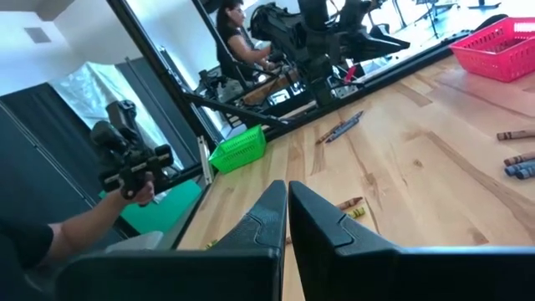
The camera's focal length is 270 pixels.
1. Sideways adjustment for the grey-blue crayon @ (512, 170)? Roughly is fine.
246 mm right.
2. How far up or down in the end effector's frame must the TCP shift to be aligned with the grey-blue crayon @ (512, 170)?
65 mm down.
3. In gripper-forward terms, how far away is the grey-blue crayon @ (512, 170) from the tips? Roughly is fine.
165 mm.
